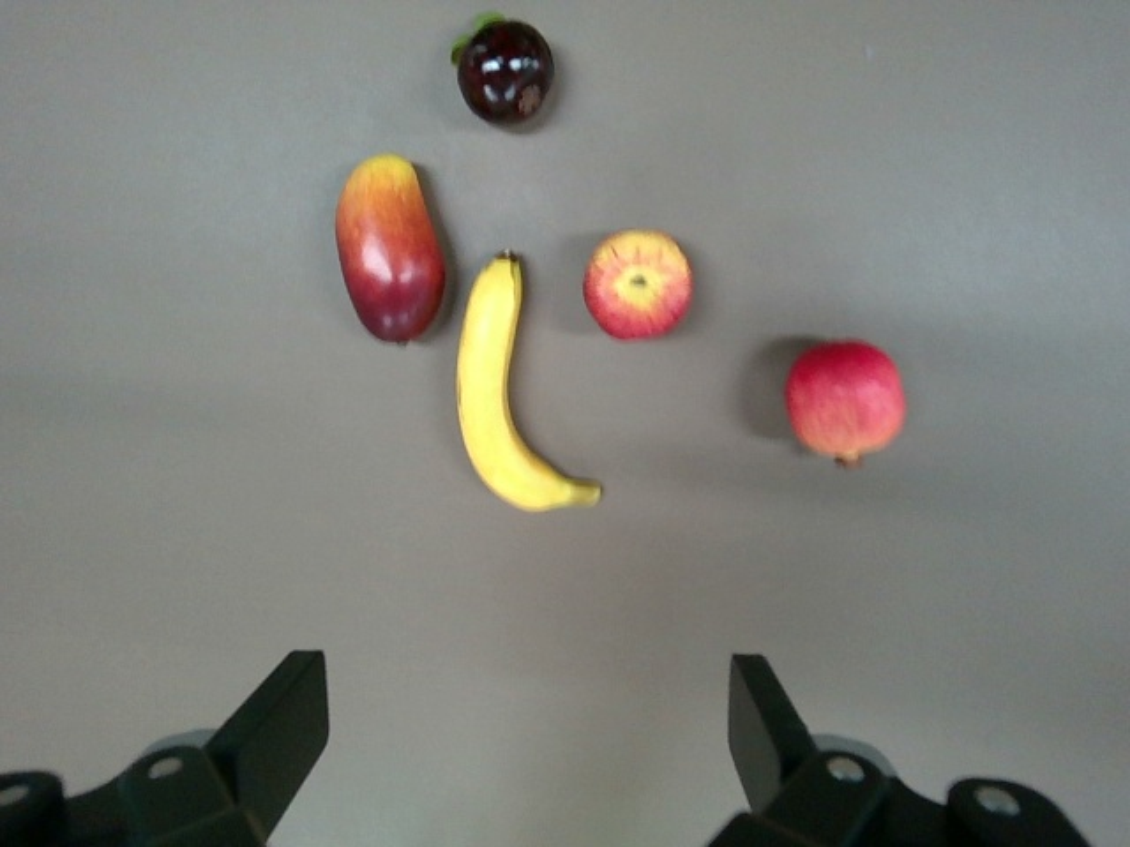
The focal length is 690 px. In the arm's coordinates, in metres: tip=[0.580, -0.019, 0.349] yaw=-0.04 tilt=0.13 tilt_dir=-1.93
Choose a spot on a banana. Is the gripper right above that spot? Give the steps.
Banana: pixel (500, 397)
Where the gripper would land: (576, 412)
Error right in the picture ~ -0.052 m
Error up in the picture ~ 0.017 m
Picture right, in the arm's axes = (cos(yaw), sin(yaw)) = (cos(-0.04), sin(-0.04)) = (0.999, -0.040)
Picture up, in the arm's axes = (-sin(yaw), cos(yaw)) = (0.040, 0.999)
Move = error right * picture right + error up * picture up = -0.052 * (0.999, -0.040) + 0.017 * (0.040, 0.999) = (-0.051, 0.019) m
Goal = tip + move = (0.580, -0.019) + (-0.051, 0.019) = (0.529, 0.000) m
Distance to move = sqrt((-0.051)**2 + 0.019**2) = 0.054 m
Lined up (within 0.02 m)? 0.054 >= 0.02, so no
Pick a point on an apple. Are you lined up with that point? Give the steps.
Apple: pixel (640, 284)
Where the gripper would land: (576, 412)
Error right in the picture ~ 0.043 m
Error up in the picture ~ 0.093 m
Picture right, in the arm's axes = (cos(yaw), sin(yaw)) = (cos(-0.04), sin(-0.04)) = (0.999, -0.040)
Picture up, in the arm's axes = (-sin(yaw), cos(yaw)) = (0.040, 0.999)
Move = error right * picture right + error up * picture up = 0.043 * (0.999, -0.040) + 0.093 * (0.040, 0.999) = (0.047, 0.091) m
Goal = tip + move = (0.580, -0.019) + (0.047, 0.091) = (0.627, 0.072) m
Distance to move = sqrt(0.047**2 + 0.091**2) = 0.102 m
Lined up (within 0.02 m)? 0.102 >= 0.02, so no
